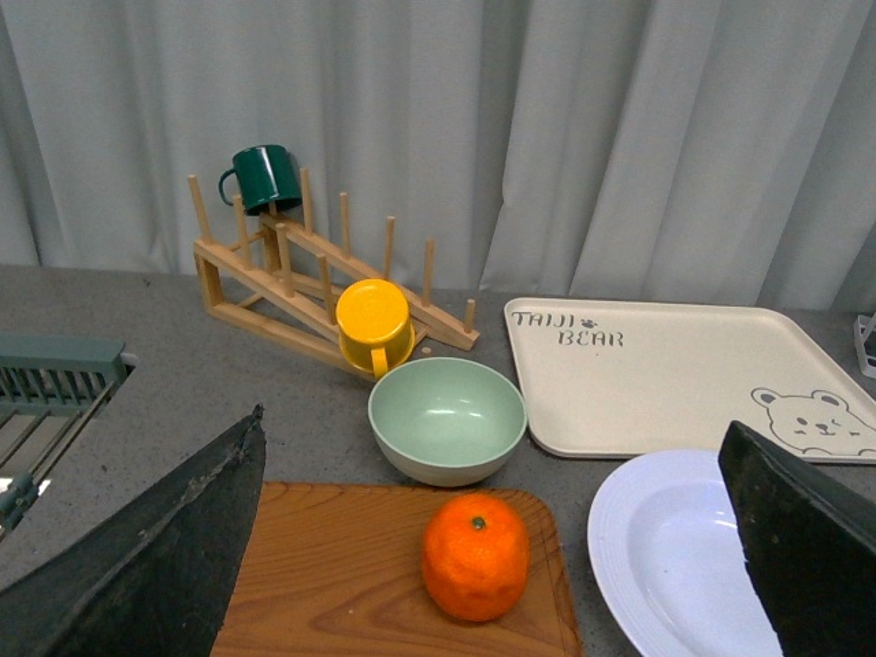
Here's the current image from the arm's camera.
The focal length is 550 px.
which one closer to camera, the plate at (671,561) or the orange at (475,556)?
The orange.
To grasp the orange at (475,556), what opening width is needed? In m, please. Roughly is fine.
Approx. 0.07 meters.
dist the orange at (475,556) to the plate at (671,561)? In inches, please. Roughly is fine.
Approx. 7 inches.
